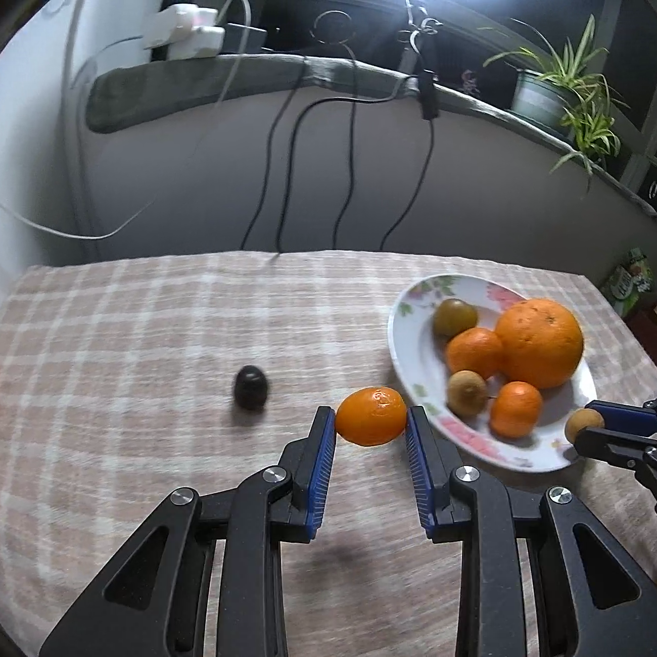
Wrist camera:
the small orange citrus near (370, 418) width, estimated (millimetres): 27
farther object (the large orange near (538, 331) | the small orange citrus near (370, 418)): large orange
